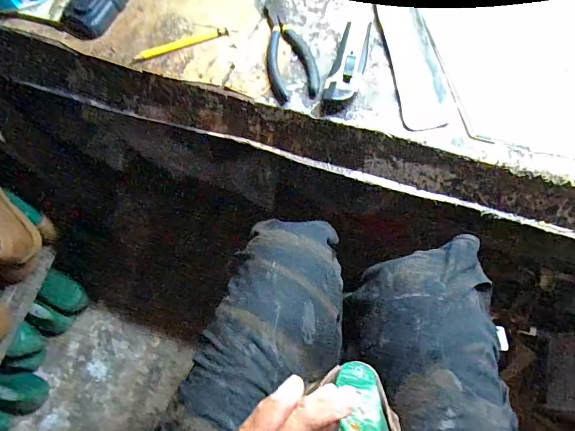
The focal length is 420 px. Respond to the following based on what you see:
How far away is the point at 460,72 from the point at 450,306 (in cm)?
26.4

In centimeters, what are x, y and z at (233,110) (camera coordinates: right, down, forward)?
(-6.5, -12.7, 50.6)

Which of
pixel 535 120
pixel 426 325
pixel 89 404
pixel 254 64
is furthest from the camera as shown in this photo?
pixel 89 404

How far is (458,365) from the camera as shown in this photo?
37.6cm

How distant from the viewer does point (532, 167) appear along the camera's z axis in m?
0.429

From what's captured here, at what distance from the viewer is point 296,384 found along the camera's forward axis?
0.219 meters

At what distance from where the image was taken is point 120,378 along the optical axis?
912 mm

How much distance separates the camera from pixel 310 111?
0.470 meters

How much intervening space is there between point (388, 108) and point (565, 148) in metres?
0.185

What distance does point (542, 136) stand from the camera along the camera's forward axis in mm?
436

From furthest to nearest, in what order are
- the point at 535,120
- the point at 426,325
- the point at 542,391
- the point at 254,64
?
1. the point at 542,391
2. the point at 254,64
3. the point at 535,120
4. the point at 426,325

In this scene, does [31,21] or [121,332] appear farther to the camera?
[121,332]

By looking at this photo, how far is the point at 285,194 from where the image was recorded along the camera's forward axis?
647mm

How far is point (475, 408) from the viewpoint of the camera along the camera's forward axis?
1.184 ft

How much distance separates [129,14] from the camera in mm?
530

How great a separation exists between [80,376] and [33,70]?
25.59 inches

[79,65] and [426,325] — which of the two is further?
[79,65]

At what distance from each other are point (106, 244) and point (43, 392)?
361 millimetres

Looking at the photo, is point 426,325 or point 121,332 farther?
point 121,332

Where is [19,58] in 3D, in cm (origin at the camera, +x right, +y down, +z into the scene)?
(-36.0, -21.1, 56.9)

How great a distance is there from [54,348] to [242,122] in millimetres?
739

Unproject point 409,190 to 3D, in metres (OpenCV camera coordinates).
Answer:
(0.143, -0.029, 0.487)

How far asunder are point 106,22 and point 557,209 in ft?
1.871
